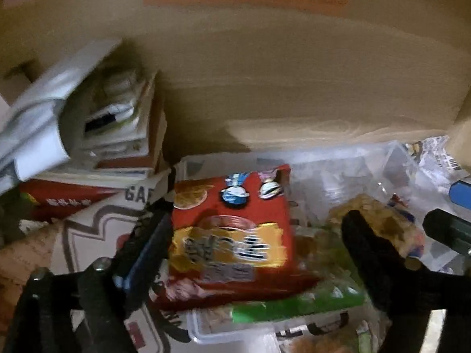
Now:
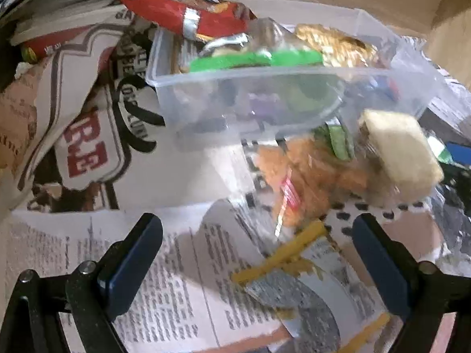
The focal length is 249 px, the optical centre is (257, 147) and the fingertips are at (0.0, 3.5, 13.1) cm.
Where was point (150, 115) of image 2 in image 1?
[181, 300]
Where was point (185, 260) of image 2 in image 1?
out of view
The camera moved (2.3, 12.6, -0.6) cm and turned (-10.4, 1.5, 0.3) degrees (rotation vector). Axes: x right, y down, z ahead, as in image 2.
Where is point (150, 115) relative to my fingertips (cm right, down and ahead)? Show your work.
Same point in image 1: (181, 300)
Lens distortion: too large to triangulate
Estimated depth ≈ 20.5 cm
Right of the camera ≈ -9.5 cm
Down from the camera ≈ -2.8 cm
From the fingertips = (right, down, depth) - fingertips = (-9.5, -2.8, 20.5) - (0.0, 3.5, 13.1) = (-9.5, -6.3, 7.4) cm
Is that point where the fingertips would close? no
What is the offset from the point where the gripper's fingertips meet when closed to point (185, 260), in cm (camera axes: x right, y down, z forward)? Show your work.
Same point in image 1: out of view, so can't triangulate
Estimated depth ≈ 13.0 cm
Right of the camera ≈ -4.2 cm
Down from the camera ≈ 6.6 cm
From the fingertips = (right, down, depth) - fingertips = (-4.2, 6.6, 13.0) - (0.0, 3.5, 13.1) = (-4.2, 3.1, -0.1) cm
Is that point where the fingertips would close? no
